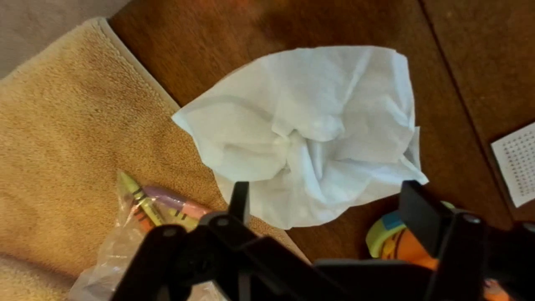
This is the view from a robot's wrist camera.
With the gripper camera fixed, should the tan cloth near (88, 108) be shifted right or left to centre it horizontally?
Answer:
right
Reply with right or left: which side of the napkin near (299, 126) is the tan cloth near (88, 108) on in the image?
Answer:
left
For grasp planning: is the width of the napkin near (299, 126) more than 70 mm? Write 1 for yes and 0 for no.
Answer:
1
